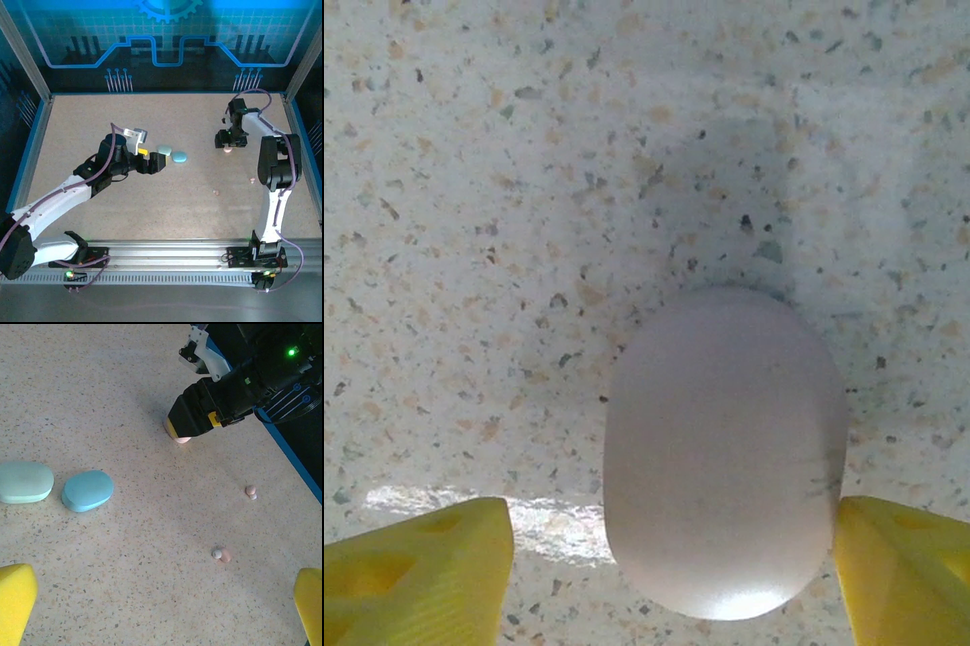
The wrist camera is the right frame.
[request] Is the pinkish pod @ (724, 430) or is pixel (503, 618) the farther one from the camera?
a) pixel (503, 618)
b) the pinkish pod @ (724, 430)
[reply] a
[request] Need depth of pixel (870, 144) from the camera.
a) 20.3 cm
b) 43.7 cm
c) 9.5 cm
[reply] c
[request] Report the depth value at pixel (377, 85).
a) 6.7 cm
b) 10.2 cm
c) 4.4 cm
d) 2.9 cm
[reply] b
[request] What distance separates pixel (697, 350) from the camera?
a) 4.7 cm
b) 8.8 cm
[reply] b
[request] In three-dimensional space, how far apart are the pinkish pod @ (724, 430) and pixel (870, 144)?
a) 16.2 cm
b) 5.8 cm
c) 27.0 cm
d) 9.7 cm
[reply] b
[request] Work out how far pixel (407, 59) is from the camera's viewpoint.
a) 1.3 cm
b) 2.5 cm
c) 10.0 cm
d) 5.1 cm
[reply] c
[request] How much is the distance from pixel (407, 59) to pixel (377, 85)?
[reply] 0.8 cm.
